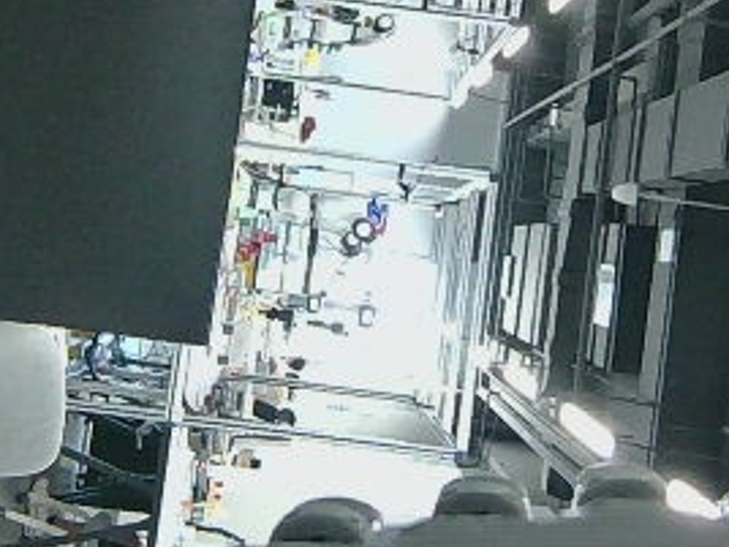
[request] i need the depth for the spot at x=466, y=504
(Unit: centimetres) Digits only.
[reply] 13.5
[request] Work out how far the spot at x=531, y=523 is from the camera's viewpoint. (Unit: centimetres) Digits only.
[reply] 11.7
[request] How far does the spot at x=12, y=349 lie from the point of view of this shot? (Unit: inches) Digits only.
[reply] 57.4
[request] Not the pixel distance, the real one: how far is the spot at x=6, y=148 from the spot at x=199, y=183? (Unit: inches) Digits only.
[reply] 4.5
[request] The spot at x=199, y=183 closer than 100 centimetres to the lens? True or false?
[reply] True.
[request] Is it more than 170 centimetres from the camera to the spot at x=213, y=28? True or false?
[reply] False.
